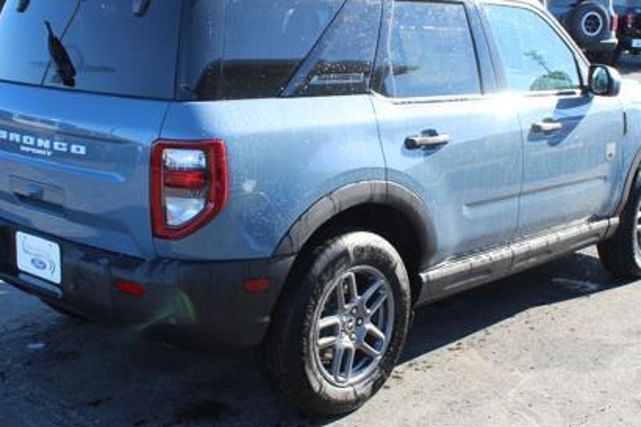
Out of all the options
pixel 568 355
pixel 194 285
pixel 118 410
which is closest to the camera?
pixel 194 285

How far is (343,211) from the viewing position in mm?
3868

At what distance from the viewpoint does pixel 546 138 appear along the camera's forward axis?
192 inches

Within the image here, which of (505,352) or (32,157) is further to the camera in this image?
(505,352)

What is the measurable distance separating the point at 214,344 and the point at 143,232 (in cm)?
52

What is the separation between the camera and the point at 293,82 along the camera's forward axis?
3.67 meters

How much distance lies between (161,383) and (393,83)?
69.2 inches

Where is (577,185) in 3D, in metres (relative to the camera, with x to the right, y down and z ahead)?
(1.50, -0.16, 5.19)

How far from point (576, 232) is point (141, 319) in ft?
9.39

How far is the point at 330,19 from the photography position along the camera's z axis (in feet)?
12.6

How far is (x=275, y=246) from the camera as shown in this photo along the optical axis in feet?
11.5

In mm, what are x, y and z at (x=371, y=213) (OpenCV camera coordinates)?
(231, 0, 4069)

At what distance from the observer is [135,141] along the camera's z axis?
3.37 m

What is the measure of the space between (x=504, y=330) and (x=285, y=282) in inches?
75.2

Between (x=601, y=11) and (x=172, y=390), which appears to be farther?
(x=601, y=11)

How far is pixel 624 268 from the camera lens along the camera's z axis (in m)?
5.97

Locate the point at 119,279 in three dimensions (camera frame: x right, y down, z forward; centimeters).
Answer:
(-76, 25, 343)

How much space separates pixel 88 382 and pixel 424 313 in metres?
2.06

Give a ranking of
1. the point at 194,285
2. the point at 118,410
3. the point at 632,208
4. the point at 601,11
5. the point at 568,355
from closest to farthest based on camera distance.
the point at 194,285, the point at 118,410, the point at 568,355, the point at 632,208, the point at 601,11

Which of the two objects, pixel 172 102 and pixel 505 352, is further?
pixel 505 352

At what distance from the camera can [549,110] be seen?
16.1ft

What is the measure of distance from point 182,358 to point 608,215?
111 inches

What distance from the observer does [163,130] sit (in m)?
3.31
